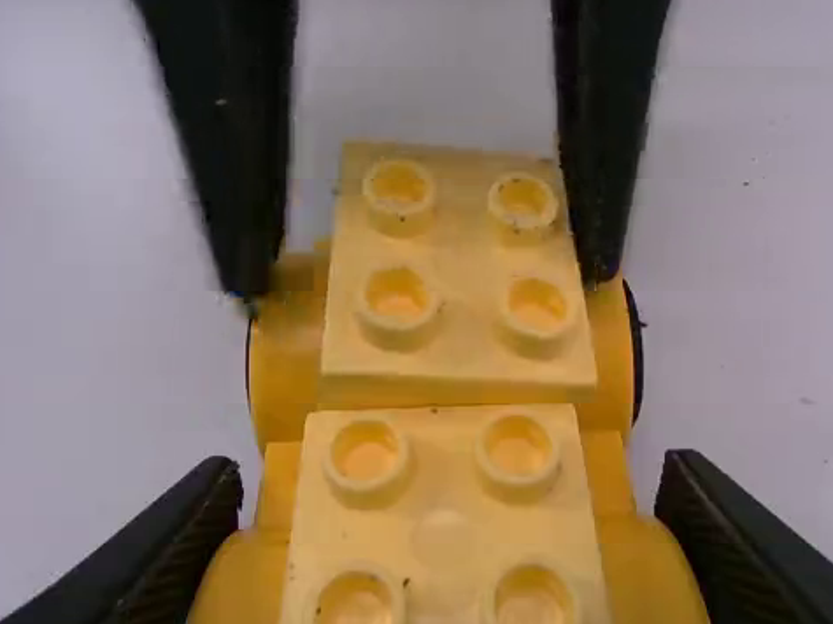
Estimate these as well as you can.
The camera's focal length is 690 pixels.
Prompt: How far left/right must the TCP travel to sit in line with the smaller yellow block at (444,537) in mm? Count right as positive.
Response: -2

